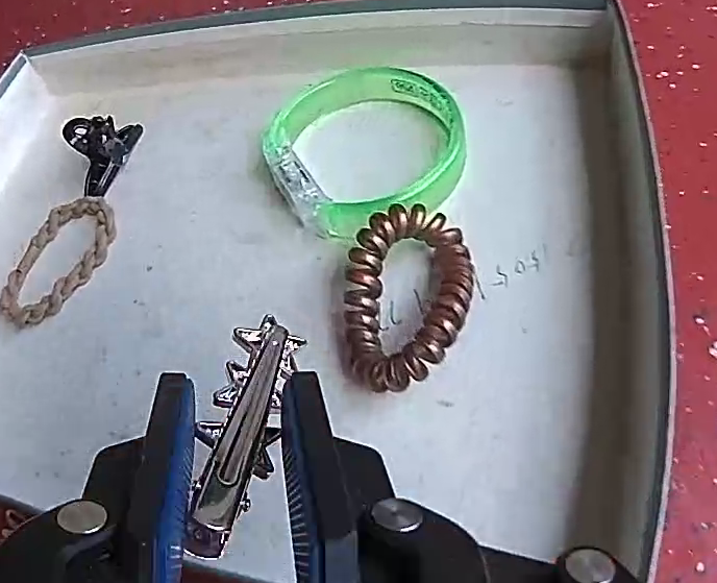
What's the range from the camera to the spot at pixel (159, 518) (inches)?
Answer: ~2.9 inches
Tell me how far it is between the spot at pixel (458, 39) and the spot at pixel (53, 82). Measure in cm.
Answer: ~21.1 centimeters
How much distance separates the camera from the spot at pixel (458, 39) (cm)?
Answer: ~24.4 centimeters
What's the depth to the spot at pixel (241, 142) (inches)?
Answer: ~10.1 inches
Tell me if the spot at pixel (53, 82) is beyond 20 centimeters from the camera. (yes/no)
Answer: yes
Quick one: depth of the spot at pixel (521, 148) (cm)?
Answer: ~22.6 centimeters
